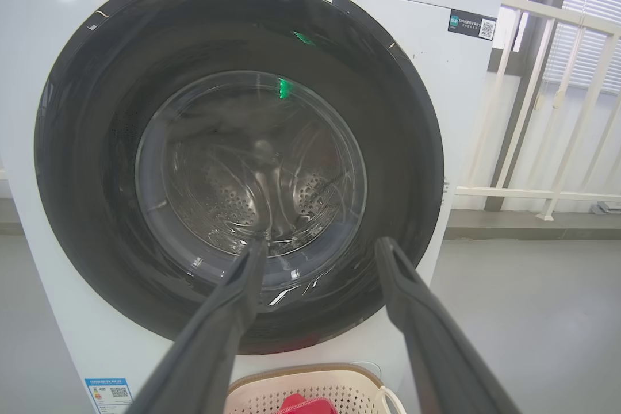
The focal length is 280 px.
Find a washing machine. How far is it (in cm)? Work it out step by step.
Position in the image: (209, 124)
Endpoints: (15, 202), (451, 202)
Apparent span = 451 - 15 = 436 px
Real span ~ 56.3 cm
Depth = focal length * real span / apparent span = 280 * 56.3 / 436 = 36.2 cm
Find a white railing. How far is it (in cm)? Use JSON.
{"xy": [567, 187], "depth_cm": 151.1}
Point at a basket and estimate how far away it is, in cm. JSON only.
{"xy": [342, 383], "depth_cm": 49.0}
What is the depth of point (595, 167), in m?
1.423
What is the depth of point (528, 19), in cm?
115.3
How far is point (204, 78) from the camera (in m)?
0.299
